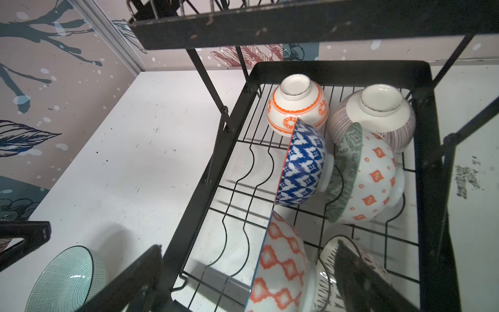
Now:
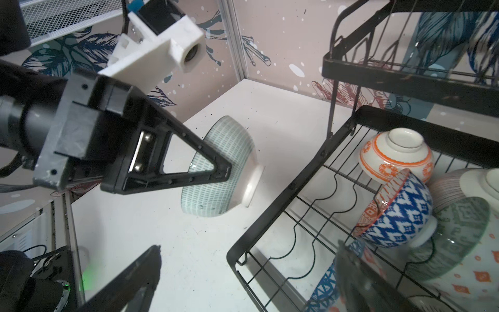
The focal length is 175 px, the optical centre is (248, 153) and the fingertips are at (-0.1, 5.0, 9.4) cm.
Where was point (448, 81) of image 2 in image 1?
[246, 11]
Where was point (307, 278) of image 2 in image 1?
[248, 263]
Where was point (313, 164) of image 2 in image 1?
[224, 145]
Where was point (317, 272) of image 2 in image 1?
[254, 254]
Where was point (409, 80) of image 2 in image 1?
[214, 22]
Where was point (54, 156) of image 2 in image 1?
out of view
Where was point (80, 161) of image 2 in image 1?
out of view
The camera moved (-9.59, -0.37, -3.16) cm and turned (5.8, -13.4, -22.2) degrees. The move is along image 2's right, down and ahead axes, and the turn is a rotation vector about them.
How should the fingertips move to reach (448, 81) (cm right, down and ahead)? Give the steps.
Match in image 1: (246, 11)
Lens distortion: small
Corrected for the turn = (246, 11) rotated by (-5.8, 13.4, 22.2) degrees = (336, 48)
Shift in x = 336 − 448 = -112 px
Pixels from centre = 336 − 248 = 88 px
Depth = (focal length × move right − pixels from centre × move ahead) / shift = (175 × (-9.59) − 88 × (-3.16)) / (-112) = (-1678.25 − (-278.08)) / (-112) = -1400.17 / (-112) = 12.5 cm
Right of the camera ≈ 14.3 cm
Down from the camera ≈ -4.8 cm
Offset = (right, down, depth) − fingertips = (14.3, -4.8, 12.5) − (-0.1, 5.0, 9.4) = (14.4, -9.8, 3.1) cm
Is that point where the fingertips would close? no
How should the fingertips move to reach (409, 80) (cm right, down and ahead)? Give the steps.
Match in image 1: (214, 22)
Lens distortion: small
Corrected for the turn = (214, 22) rotated by (-5.8, 13.4, 22.2) degrees = (301, 51)
Shift in x = 301 − 409 = -108 px
Pixels from centre = 301 − 248 = 53 px
Depth = (focal length × move right − pixels from centre × move ahead) / shift = (175 × (-9.59) − 53 × (-3.16)) / (-108) = (-1678.25 − (-167.48)) / (-108) = -1510.77 / (-108) = 14.0 cm
Right of the camera ≈ 12.9 cm
Down from the camera ≈ -5.5 cm
Offset = (right, down, depth) − fingertips = (12.9, -5.5, 14.0) − (-0.1, 5.0, 9.4) = (13.0, -10.5, 4.6) cm
Is that point where the fingertips would close? no
